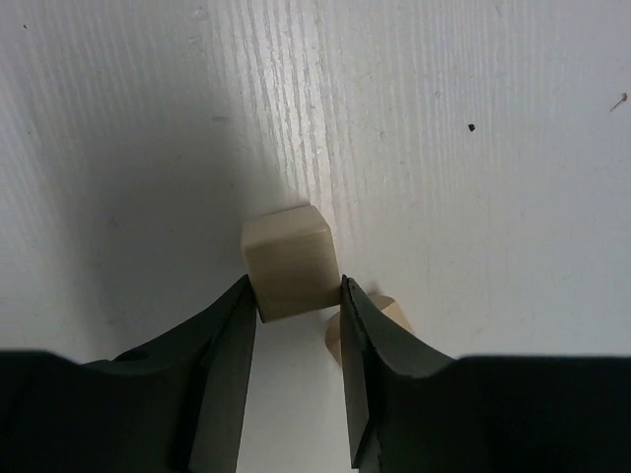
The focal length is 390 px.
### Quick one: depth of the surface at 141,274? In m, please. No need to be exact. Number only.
0.15

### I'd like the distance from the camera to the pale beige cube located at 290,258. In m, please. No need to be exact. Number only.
0.13

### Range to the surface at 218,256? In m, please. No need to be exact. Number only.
0.15

